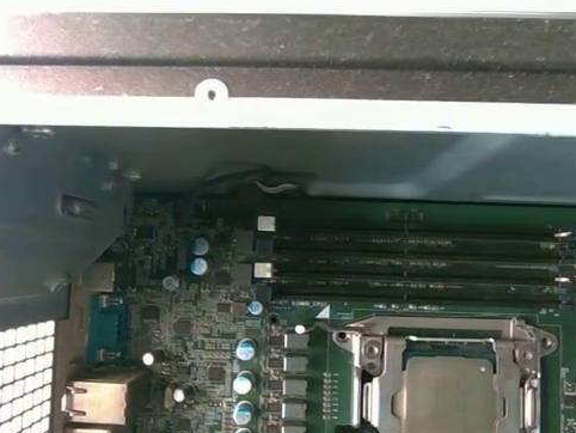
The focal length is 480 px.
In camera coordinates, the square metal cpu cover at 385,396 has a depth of 20.7 centimeters.
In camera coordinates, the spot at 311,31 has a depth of 7.6 centimeters.
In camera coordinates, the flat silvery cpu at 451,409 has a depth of 20.6 centimeters.
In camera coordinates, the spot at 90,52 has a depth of 7.8 centimeters.
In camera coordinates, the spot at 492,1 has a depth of 25.2 centimeters.
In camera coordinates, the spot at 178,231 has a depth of 22.8 centimeters.
